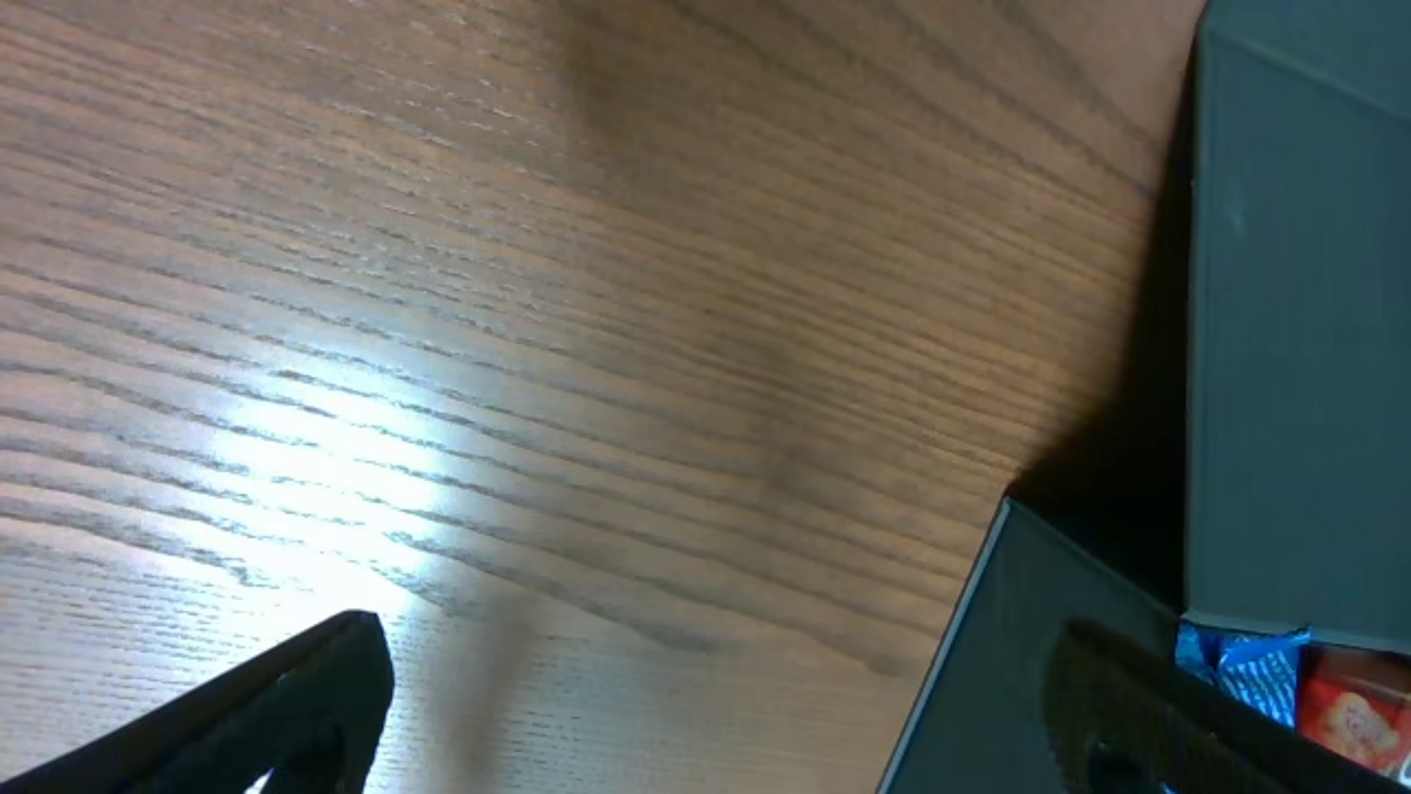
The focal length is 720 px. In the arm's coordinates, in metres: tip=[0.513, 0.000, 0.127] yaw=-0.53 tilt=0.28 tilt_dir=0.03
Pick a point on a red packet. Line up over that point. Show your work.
Red packet: pixel (1354, 687)
Going straight down, the gripper lands at: (603, 378)
Offset right in the picture: about 0.254 m
Offset up in the picture: about -0.112 m
Picture right, in the arm's axes = (cos(yaw), sin(yaw)) = (cos(-0.53), sin(-0.53)) = (0.863, -0.506)
Picture up, in the arm's axes = (-sin(yaw), cos(yaw)) = (0.506, 0.863)
Move = offset right * picture right + offset up * picture up = 0.254 * (0.863, -0.506) + (-0.112) * (0.506, 0.863) = (0.163, -0.225) m
New position = tip + move = (0.513, 0.000) + (0.163, -0.225) = (0.676, -0.225) m
Length of the move = sqrt(0.163^2 + (-0.225)^2) = 0.278 m
Lined up before moving (within 0.02 m)? 0.278 >= 0.02, so no
